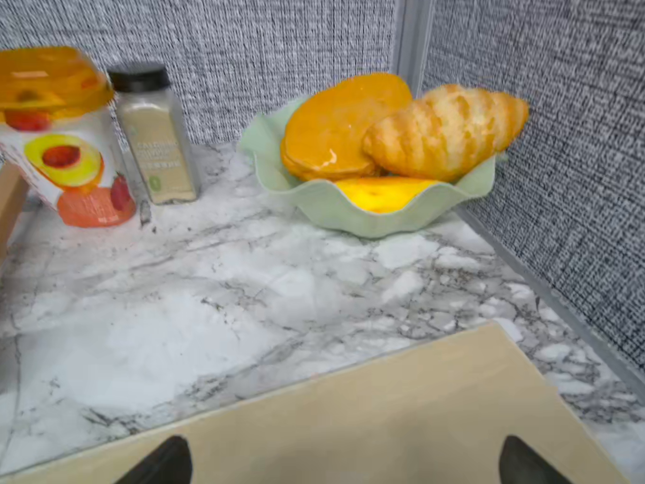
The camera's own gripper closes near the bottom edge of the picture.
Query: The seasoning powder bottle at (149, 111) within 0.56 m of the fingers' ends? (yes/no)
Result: yes
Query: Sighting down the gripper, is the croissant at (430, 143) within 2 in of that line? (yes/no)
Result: no
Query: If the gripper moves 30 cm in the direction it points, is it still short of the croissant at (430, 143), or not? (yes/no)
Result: no
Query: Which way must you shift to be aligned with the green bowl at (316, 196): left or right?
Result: left
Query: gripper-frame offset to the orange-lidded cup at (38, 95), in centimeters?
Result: left by 20.8 cm, up by 9.4 cm and forward by 17.7 cm
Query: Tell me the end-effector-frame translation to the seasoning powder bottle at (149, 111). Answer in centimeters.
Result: left by 16.4 cm, up by 8.4 cm and forward by 22.8 cm
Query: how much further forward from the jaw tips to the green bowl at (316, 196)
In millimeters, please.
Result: approximately 169 mm
